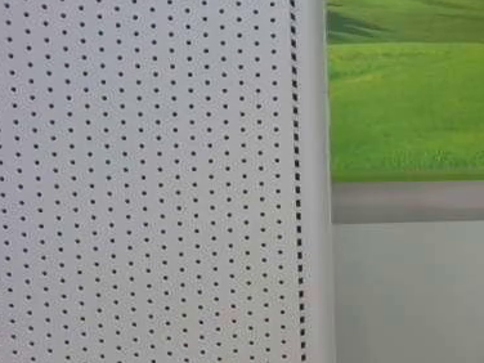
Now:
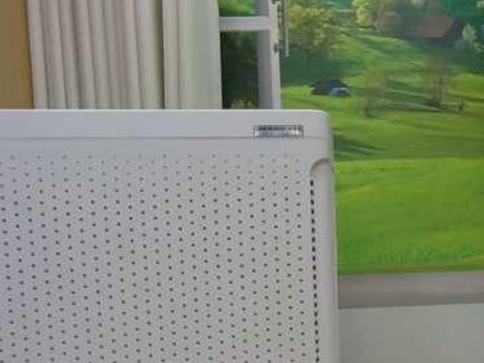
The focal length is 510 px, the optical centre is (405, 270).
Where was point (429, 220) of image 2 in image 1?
[443, 118]
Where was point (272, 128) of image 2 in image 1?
out of view
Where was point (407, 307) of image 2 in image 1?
[417, 223]
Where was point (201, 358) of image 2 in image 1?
[131, 207]
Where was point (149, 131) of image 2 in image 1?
out of view
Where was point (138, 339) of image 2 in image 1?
[39, 176]
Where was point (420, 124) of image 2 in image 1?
[433, 0]
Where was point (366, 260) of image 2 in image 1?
[367, 165]
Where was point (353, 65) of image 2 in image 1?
out of view
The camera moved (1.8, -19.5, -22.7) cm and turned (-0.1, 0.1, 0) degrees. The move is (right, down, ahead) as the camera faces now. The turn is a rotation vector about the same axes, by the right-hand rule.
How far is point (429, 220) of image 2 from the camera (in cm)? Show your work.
Match in image 1: (443, 118)
Lens distortion: small
With the camera's turn undone = (443, 118) rotated by (0.1, -0.1, 0) degrees = (442, 117)
Shift in y = 117 − 220 = -103 px
Pixels from centre = 117 − 270 = -153 px
Depth = (focal length × move down − pixels from centre × move ahead) ÷ shift = (510 × (-19.5) − (-153) × (-22.7)) ÷ (-103) = (-9945 − 3473.1) ÷ (-103) = -13418.1 ÷ (-103) = 130.3 cm
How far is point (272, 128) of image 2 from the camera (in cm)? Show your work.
Match in image 1: out of view, so can't triangulate
Estimated depth ≈ 73.5 cm
